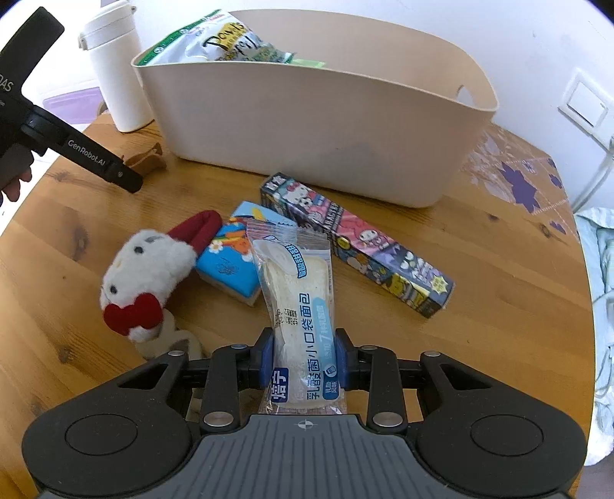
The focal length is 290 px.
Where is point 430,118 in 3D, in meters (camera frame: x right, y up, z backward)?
(0.076, 0.095, -0.151)

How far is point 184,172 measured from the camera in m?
0.26

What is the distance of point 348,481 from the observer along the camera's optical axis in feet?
0.13

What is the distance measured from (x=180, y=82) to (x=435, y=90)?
279mm

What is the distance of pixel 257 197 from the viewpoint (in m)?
0.24

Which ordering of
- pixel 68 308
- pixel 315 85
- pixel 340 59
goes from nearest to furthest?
pixel 315 85 → pixel 68 308 → pixel 340 59

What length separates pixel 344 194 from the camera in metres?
0.25

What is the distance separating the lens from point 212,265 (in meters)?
0.18

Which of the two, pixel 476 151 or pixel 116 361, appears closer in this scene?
pixel 116 361

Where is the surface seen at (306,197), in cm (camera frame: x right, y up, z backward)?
(-0.3, 5.5, -21.6)

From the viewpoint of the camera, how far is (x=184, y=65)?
15.2cm

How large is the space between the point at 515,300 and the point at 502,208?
0.11 meters

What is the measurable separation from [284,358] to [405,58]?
346 millimetres

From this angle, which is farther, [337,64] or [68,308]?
[337,64]

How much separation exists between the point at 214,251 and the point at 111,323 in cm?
8.6

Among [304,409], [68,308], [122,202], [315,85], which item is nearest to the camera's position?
[304,409]

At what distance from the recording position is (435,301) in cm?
18.1

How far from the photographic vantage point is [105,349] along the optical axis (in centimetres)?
17.5

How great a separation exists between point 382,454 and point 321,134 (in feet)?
0.65

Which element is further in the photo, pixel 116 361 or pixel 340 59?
pixel 340 59

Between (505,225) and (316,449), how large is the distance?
0.30m

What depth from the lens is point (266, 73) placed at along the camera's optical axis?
0.15 meters

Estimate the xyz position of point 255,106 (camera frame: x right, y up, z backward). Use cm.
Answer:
(-3.9, 11.6, -18.0)
